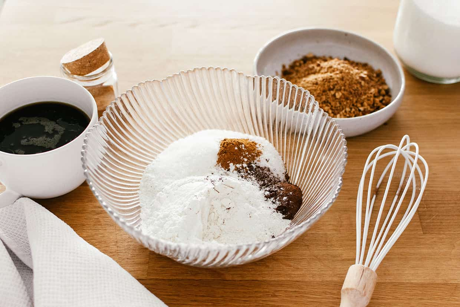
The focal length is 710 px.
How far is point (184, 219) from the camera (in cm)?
56.9
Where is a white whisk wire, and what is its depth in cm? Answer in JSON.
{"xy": [396, 203], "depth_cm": 65.5}
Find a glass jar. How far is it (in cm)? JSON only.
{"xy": [98, 83], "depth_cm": 70.8}
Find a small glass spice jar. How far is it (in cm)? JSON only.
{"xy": [93, 72], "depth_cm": 69.4}
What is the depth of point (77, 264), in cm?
57.4
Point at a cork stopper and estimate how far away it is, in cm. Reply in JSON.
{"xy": [86, 57], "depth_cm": 68.0}
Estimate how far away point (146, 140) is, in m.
0.677
